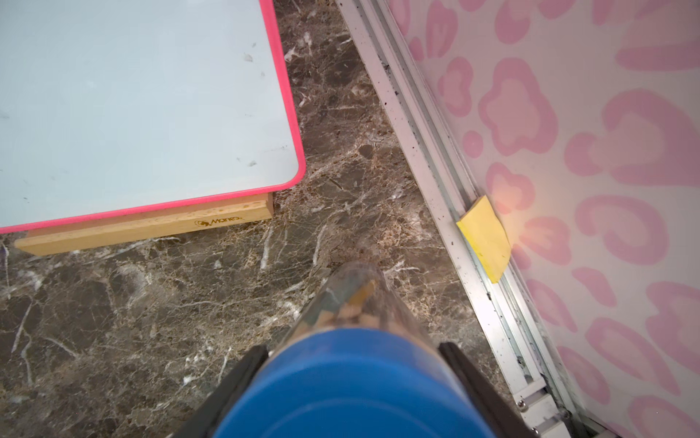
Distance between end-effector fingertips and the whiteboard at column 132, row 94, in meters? 0.166 m.
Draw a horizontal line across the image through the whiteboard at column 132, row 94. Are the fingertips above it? No.
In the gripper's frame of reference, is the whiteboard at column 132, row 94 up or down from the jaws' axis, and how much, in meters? Up 0.085 m.
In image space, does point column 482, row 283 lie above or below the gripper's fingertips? Above.
